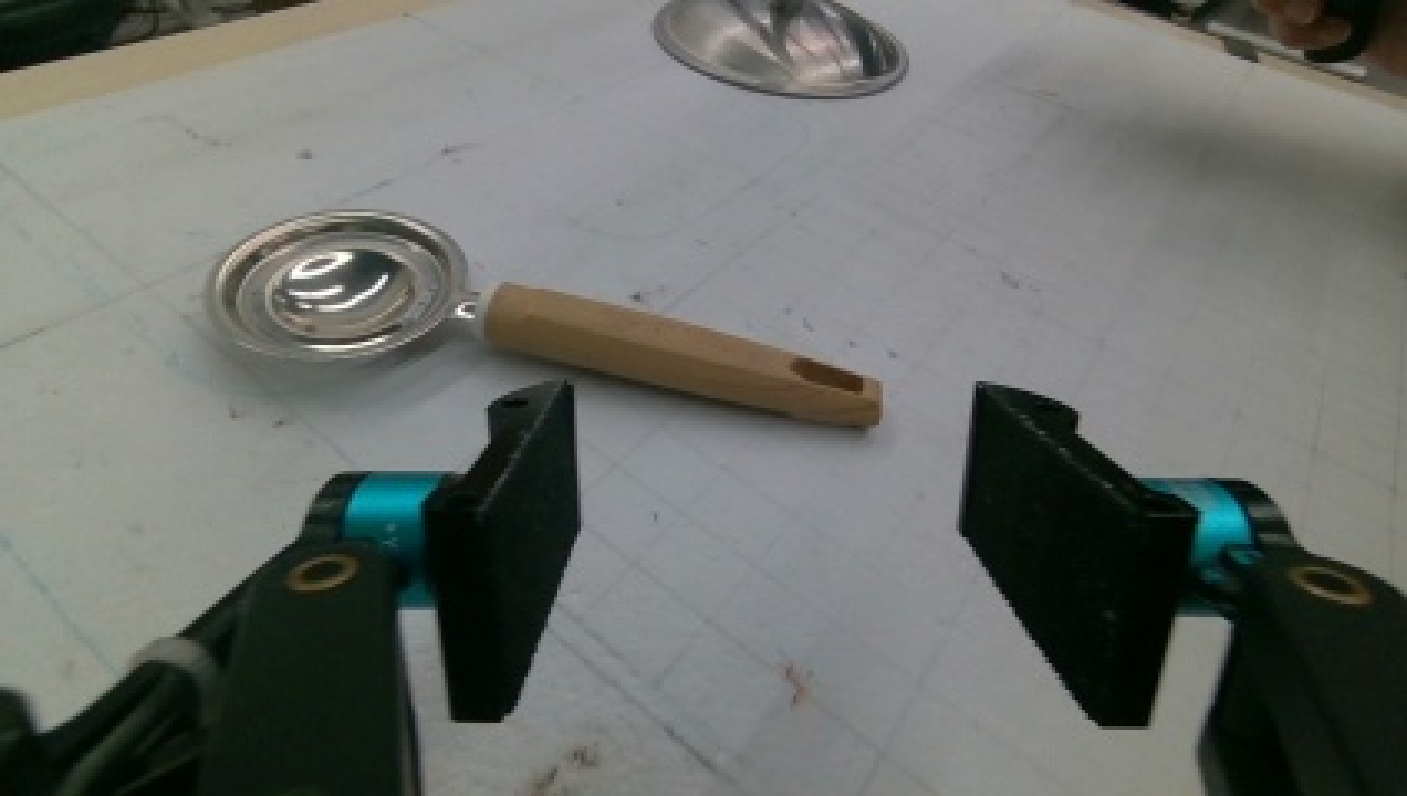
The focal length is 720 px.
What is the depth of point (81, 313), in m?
0.212
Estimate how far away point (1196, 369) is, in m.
0.257
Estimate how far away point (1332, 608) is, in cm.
6.2
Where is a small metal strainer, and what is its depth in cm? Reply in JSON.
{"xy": [336, 303], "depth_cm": 21.6}
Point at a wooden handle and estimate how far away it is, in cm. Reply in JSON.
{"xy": [681, 356], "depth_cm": 20.8}
